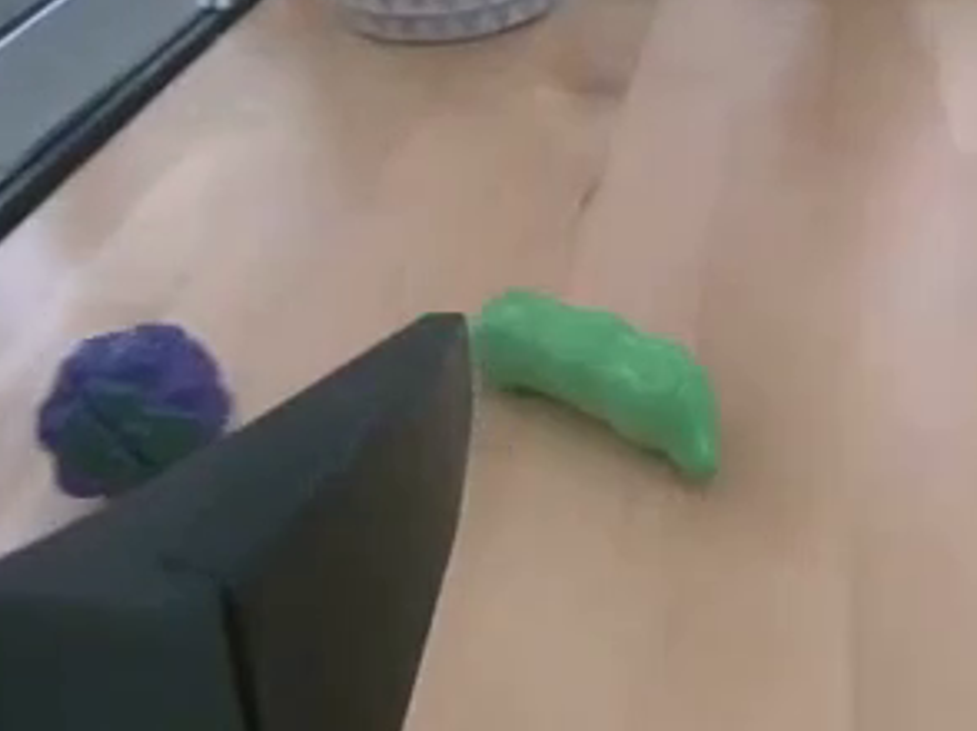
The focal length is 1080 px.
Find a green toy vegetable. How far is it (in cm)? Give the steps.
Location: (556, 350)
Edges: (587, 414), (628, 327)
Size in pixels = √((628 − 587)² + (414 − 327)²) = 96 px
Actual size ≈ 2.8 cm
Depth = focal length × actual size ÷ size in pixels = 1080 × 2.8 ÷ 96 = 31.5 cm
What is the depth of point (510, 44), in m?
0.549
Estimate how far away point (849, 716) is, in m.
0.241
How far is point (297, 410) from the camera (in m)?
0.081
